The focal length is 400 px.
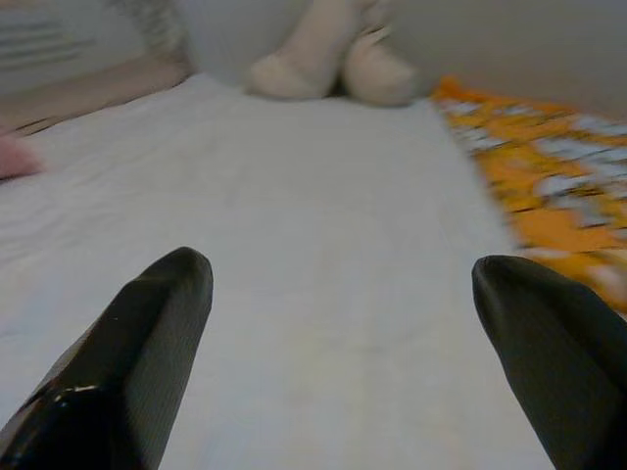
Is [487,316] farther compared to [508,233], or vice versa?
[508,233]

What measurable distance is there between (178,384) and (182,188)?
0.532m

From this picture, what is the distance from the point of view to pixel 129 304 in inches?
2.75

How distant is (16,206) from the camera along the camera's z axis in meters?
0.507

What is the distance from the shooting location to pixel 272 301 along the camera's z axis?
0.369 m

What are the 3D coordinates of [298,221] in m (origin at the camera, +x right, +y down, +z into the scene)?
(-0.020, -0.013, 0.502)

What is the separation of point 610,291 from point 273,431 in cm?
33.1

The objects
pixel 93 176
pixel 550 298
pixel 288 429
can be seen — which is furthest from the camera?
pixel 93 176

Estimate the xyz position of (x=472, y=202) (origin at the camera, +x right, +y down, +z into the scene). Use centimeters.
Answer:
(22.7, -4.3, 56.5)

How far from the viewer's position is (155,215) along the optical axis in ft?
1.646

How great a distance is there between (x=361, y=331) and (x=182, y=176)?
402 millimetres

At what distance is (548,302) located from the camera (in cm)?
7.3

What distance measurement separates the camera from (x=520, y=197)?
570 mm

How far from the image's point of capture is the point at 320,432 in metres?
0.262

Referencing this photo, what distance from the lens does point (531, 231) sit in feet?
1.577

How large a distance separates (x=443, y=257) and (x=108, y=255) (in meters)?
0.366

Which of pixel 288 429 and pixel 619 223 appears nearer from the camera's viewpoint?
pixel 288 429

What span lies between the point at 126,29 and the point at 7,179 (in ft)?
2.022

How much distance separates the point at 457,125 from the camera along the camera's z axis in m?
0.906

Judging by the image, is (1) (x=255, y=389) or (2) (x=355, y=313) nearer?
(1) (x=255, y=389)

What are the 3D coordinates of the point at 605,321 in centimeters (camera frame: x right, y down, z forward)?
(4.9, 1.5, 6.7)

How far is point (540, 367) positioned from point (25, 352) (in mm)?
363

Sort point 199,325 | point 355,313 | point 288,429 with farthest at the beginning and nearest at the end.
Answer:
1. point 355,313
2. point 288,429
3. point 199,325
